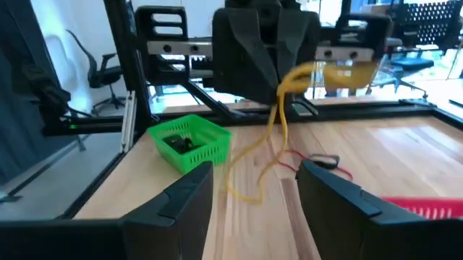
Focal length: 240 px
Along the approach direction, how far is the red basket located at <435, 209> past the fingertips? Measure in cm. 11.3 cm
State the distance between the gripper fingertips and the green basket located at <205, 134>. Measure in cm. 40.8 cm
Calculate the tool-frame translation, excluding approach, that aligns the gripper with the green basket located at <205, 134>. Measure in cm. 7.9 cm left, then 13.2 cm down
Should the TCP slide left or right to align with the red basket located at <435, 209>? right
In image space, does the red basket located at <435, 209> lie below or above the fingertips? below
